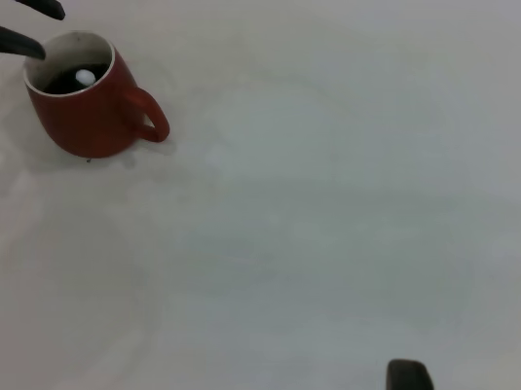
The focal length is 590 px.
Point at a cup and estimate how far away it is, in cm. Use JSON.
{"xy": [88, 117], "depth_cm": 53.0}
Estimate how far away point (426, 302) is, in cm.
49.8
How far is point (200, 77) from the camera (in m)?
0.622
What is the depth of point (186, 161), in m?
0.571
